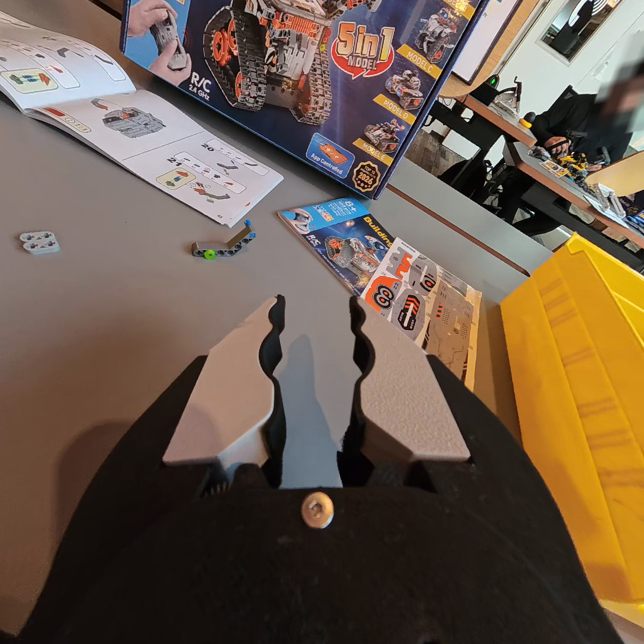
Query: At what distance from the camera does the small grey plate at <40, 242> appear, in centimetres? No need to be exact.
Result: 17
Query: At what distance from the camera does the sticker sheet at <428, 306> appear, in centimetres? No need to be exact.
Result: 29
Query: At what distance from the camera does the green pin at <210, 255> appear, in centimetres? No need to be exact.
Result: 21
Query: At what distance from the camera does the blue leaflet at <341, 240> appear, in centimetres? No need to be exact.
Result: 29
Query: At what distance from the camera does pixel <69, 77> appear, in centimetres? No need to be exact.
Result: 25
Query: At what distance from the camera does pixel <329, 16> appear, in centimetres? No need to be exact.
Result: 26
